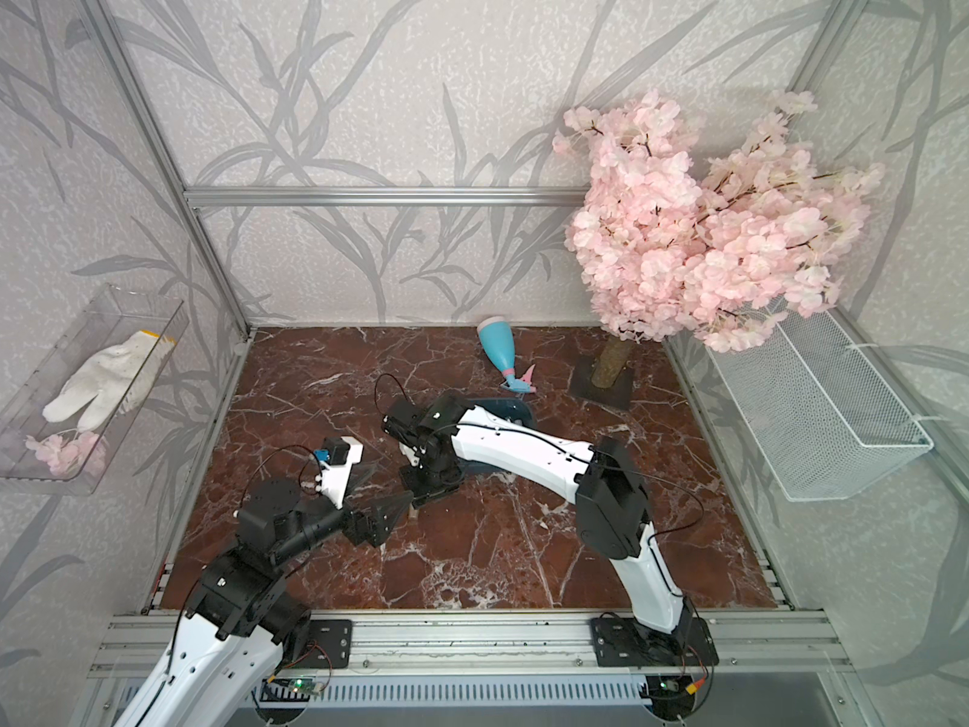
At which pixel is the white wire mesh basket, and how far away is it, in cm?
(837, 435), 61.2 cm
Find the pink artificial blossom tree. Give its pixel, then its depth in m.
(663, 239), 0.716 m
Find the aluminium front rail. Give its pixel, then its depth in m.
(783, 641), 0.768 m
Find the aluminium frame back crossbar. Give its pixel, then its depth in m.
(522, 196), 1.217 m
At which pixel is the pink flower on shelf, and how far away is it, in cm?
(87, 455), 56.8 cm
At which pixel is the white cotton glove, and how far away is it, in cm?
(109, 380), 68.9 cm
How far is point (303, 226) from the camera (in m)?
1.038
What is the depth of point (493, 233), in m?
1.066
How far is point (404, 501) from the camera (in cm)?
64.1
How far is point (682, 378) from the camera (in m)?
1.167
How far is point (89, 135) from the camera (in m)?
0.730
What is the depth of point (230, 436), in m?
1.014
